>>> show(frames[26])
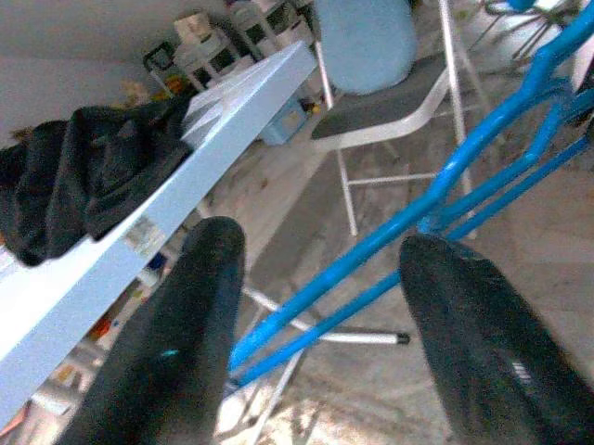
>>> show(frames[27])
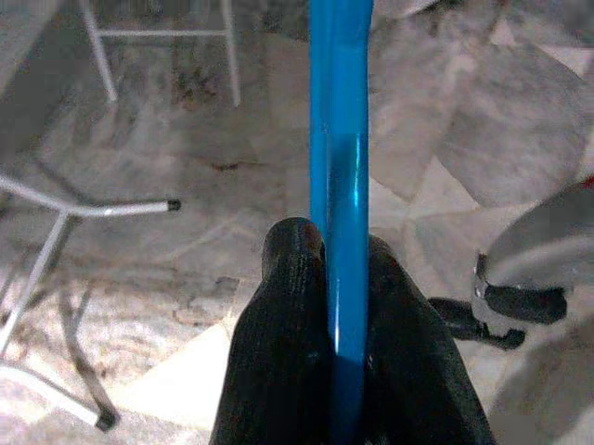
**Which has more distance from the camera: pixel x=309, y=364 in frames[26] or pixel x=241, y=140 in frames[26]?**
pixel x=309, y=364 in frames[26]

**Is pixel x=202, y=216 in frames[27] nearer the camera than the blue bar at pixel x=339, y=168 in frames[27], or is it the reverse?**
blue bar at pixel x=339, y=168 in frames[27]

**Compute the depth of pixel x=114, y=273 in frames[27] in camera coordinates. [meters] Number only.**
0.867

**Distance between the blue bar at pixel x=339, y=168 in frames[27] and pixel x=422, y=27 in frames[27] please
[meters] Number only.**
1.221

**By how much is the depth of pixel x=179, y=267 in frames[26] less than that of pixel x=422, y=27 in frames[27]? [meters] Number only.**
1.015

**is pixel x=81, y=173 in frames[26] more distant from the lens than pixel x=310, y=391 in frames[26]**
No.

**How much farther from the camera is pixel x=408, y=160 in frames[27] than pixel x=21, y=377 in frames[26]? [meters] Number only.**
0.603

